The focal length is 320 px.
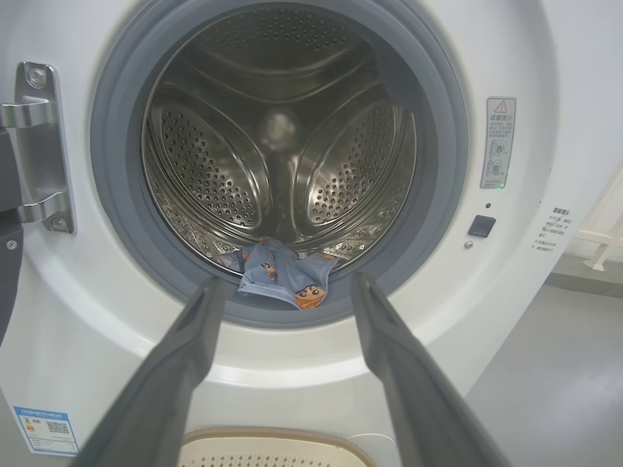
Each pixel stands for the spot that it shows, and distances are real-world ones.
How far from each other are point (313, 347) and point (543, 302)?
1.129 meters

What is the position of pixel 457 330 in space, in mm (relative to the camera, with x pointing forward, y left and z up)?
(364, -162, -109)

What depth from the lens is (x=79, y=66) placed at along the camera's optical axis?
0.704ft

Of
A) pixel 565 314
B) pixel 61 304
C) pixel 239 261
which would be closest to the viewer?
pixel 61 304

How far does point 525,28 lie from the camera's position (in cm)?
23.5

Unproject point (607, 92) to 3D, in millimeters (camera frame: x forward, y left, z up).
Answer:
(254, -239, 114)

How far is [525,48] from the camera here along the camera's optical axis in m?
0.244

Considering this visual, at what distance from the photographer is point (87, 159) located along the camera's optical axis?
0.245 meters

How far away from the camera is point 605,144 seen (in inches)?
10.88

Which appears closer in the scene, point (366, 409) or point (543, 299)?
point (366, 409)

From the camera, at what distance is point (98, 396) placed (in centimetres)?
35.1

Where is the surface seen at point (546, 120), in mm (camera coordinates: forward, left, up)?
(268, -196, 95)

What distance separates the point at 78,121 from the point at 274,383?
1.085 feet

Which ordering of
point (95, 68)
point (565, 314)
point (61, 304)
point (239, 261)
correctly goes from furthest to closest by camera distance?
1. point (565, 314)
2. point (239, 261)
3. point (61, 304)
4. point (95, 68)

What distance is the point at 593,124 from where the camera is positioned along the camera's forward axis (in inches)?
10.47

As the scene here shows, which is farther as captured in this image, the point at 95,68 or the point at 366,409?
the point at 366,409

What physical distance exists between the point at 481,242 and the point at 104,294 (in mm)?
384

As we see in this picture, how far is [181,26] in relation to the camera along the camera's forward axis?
0.210m

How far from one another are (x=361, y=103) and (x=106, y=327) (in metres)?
0.494

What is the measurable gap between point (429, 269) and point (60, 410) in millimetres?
456

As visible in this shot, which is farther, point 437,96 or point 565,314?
point 565,314

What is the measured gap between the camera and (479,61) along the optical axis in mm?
249

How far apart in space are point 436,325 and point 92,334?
364 mm
